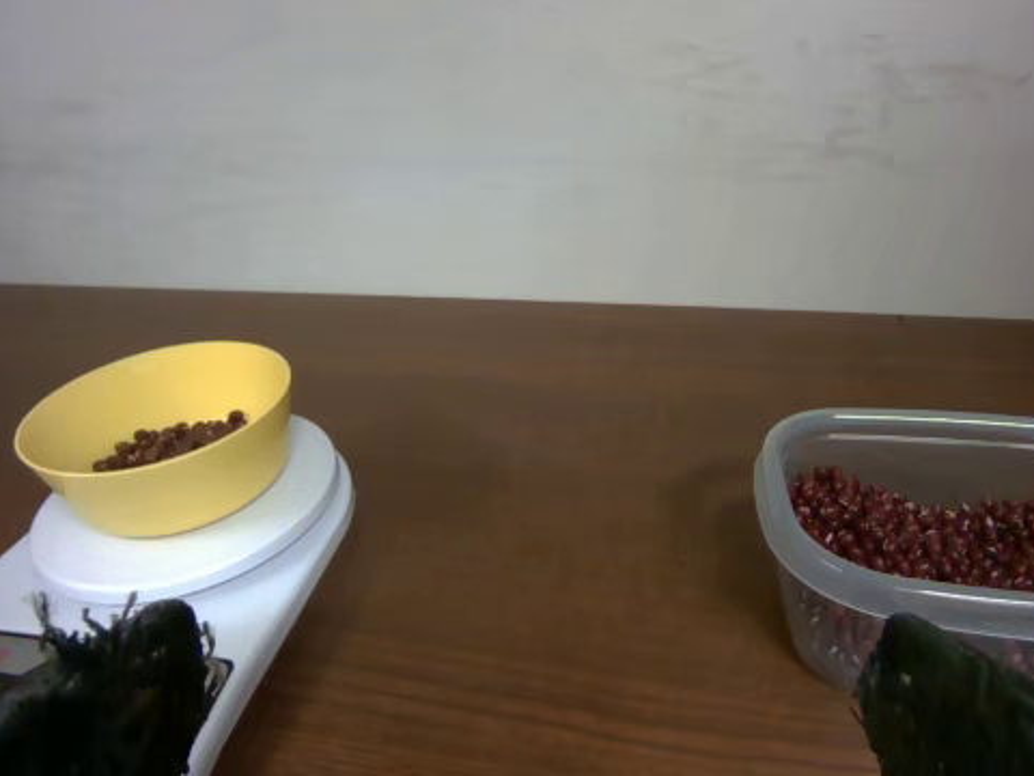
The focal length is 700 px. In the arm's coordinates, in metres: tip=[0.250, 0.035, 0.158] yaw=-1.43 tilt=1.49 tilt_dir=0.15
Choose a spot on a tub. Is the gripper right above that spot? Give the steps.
Tub: at (991, 555)
Spot straight below the gripper: below the image
Gap right in the image ~ 0.183 m
Gap up in the image ~ 0.160 m
Image right, in the arm's axes = (cos(yaw), sin(yaw)) = (cos(-1.43), sin(-1.43)) = (0.140, -0.990)
Image up, in the arm's axes = (-sin(yaw), cos(yaw)) = (0.990, 0.140)
Move = gap right * image right + gap up * image up = 0.183 * (0.140, -0.990) + 0.160 * (0.990, 0.140) = (0.184, -0.159) m
New position = tip + move = (0.250, 0.035) + (0.184, -0.159) = (0.434, -0.124) m
Length of the move = sqrt(0.184**2 + (-0.159)**2) = 0.243 m
Lined up (within 0.02 m)? 0.243 >= 0.02, so no
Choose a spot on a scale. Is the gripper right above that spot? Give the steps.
Scale: at (229, 548)
Spot straight below the gripper: below the image
Gap right in the image ~ -0.146 m
Gap up in the image ~ 0.166 m
Image right, in the arm's axes = (cos(yaw), sin(yaw)) = (cos(-1.43), sin(-1.43)) = (0.140, -0.990)
Image up, in the arm's axes = (-sin(yaw), cos(yaw)) = (0.990, 0.140)
Move = gap right * image right + gap up * image up = -0.146 * (0.140, -0.990) + 0.166 * (0.990, 0.140) = (0.144, 0.168) m
New position = tip + move = (0.250, 0.035) + (0.144, 0.168) = (0.394, 0.203) m
Length of the move = sqrt(0.144**2 + 0.168**2) = 0.221 m
Lined up (within 0.02 m)? 0.221 >= 0.02, so no
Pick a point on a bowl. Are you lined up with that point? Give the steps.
Bowl: at (158, 438)
Spot straight below the gripper: below the image
Gap right in the image ~ -0.210 m
Gap up in the image ~ 0.238 m
Image right, in the arm's axes = (cos(yaw), sin(yaw)) = (cos(-1.43), sin(-1.43)) = (0.140, -0.990)
Image up, in the arm's axes = (-sin(yaw), cos(yaw)) = (0.990, 0.140)
Move = gap right * image right + gap up * image up = -0.210 * (0.140, -0.990) + 0.238 * (0.990, 0.140) = (0.206, 0.241) m
New position = tip + move = (0.250, 0.035) + (0.206, 0.241) = (0.456, 0.276) m
Length of the move = sqrt(0.206**2 + 0.241**2) = 0.317 m
Lined up (within 0.02 m)? 0.317 >= 0.02, so no
